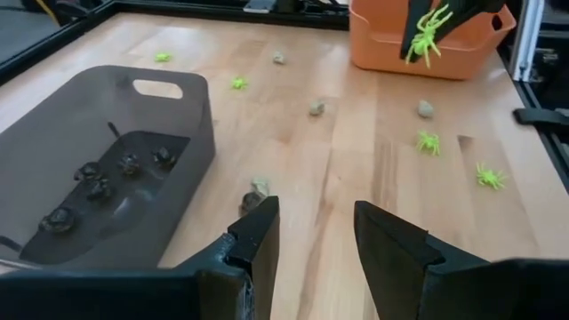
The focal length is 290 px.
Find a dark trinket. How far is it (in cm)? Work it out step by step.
Position in the image: (56, 223)
Edges: (50, 212), (63, 231)
Size in pixels = sqrt((63 - 50)^2 + (231 - 212)^2) = 23 px
True size ≈ 2.1 cm
Distance = focal length * true size / size in pixels = 290 * 2.1 / 23 = 26.5 cm
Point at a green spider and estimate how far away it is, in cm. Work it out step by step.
Position in the image: (491, 178)
Edges: (477, 172), (502, 180)
Size in pixels = sqrt((502 - 477)^2 + (180 - 172)^2) = 26 px
True size ≈ 2.5 cm
Distance = focal length * true size / size in pixels = 290 * 2.5 / 26 = 27.9 cm
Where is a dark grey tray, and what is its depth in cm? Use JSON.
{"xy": [62, 137], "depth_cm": 27.1}
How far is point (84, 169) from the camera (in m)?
0.28
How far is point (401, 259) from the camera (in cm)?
6.7
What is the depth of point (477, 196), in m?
0.28
